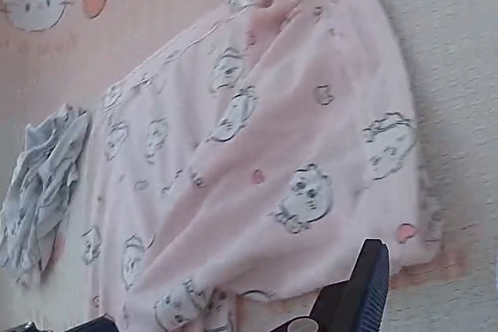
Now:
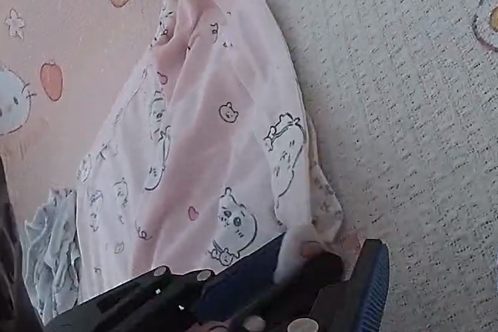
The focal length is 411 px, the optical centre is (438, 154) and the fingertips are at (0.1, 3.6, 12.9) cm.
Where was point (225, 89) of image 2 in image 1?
[325, 72]
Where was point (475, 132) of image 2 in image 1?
out of view
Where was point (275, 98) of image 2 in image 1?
[384, 96]
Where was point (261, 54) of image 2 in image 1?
[374, 52]
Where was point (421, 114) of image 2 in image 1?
out of view
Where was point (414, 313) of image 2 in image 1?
[483, 311]
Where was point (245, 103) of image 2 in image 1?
[343, 91]
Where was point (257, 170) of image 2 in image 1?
[348, 155]
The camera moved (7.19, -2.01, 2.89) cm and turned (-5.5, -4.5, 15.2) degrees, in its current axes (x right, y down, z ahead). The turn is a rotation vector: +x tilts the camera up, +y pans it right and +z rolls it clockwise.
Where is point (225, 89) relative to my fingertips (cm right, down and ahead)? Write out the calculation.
Same point in image 1: (325, 72)
Lens distortion: too large to triangulate
Depth by eye ≈ 24.4 cm
Right of the camera ≈ -14.2 cm
Down from the camera ≈ -4.3 cm
From the fingertips = (right, down, depth) - fingertips = (-14.2, -4.3, 24.4) - (0.1, 3.6, 12.9) = (-14.3, -7.9, 11.5) cm
Between the fingers? no
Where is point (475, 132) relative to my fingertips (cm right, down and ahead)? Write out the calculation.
Same point in image 1: out of view, so can't triangulate
Depth by eye ≈ 18.8 cm
Right of the camera = (x - centre x) × depth / focal length = (475 - 438) × 18.8 / 411 = 1.7 cm
Down from the camera = (y - centre y) × depth / focal length = (132 - 154) × 18.8 / 411 = -1.0 cm
From the fingertips = (right, down, depth) - fingertips = (1.7, -1.0, 18.8) - (0.1, 3.6, 12.9) = (1.6, -4.6, 5.9) cm
Between the fingers? no
